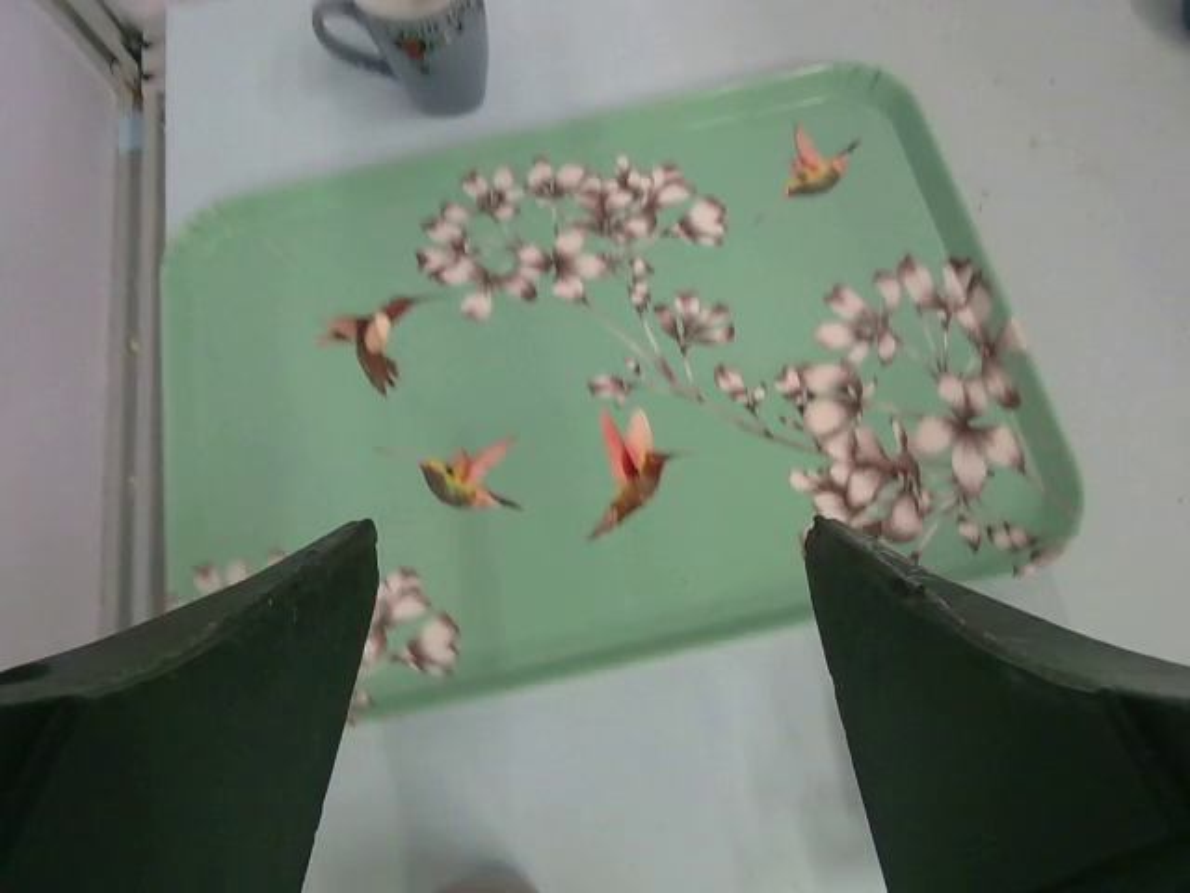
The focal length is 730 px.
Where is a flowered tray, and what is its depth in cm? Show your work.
Position in the image: (592, 354)
Opposite edges: (165, 486), (1002, 301)
Size in the image = sqrt((1002 - 165)**2 + (486 - 301)**2) = 857 px
Physical size ~ 45.2 cm
Depth = focal length * physical size / size in the image = 730 * 45.2 / 857 = 38.5 cm
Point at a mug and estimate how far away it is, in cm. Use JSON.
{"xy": [432, 41], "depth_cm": 38.8}
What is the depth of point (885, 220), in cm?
40.9
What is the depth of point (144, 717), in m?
0.074
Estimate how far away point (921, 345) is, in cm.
38.5
